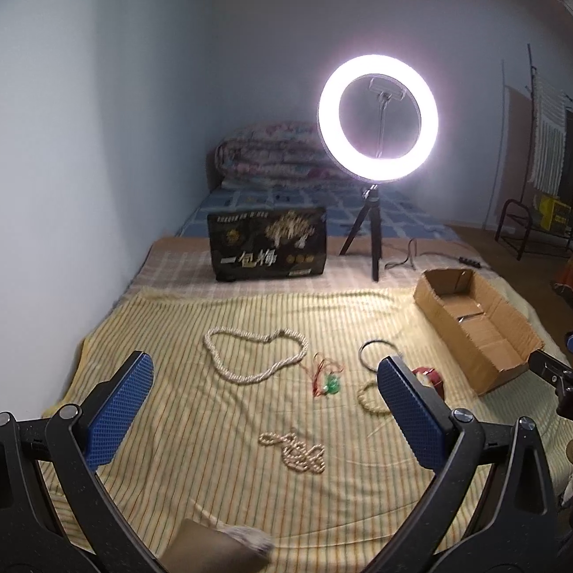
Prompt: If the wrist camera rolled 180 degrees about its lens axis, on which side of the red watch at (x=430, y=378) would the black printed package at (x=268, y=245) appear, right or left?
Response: right

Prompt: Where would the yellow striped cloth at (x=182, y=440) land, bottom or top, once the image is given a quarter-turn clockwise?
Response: top

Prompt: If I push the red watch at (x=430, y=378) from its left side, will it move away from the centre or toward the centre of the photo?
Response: away from the centre

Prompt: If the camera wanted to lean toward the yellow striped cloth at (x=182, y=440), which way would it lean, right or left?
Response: left

